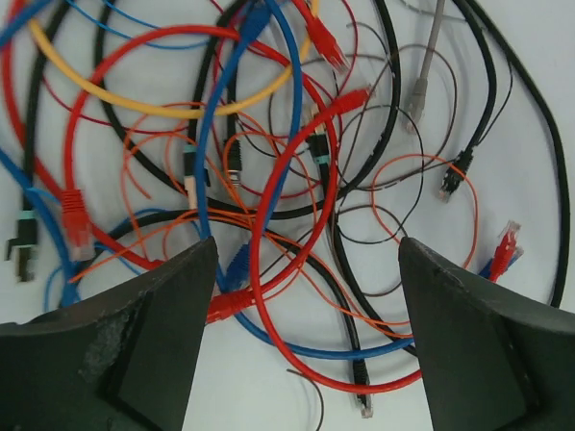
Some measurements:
- Relative to my fingertips, how far to the side is the red plug at (75, 219)?
[a] right by 142 millimeters [b] left by 142 millimeters
- b
- What distance separates the red plug at (75, 219) from the camera?
[a] 228 millimeters [b] 389 millimeters [c] 664 millimeters [d] 133 millimeters
- a
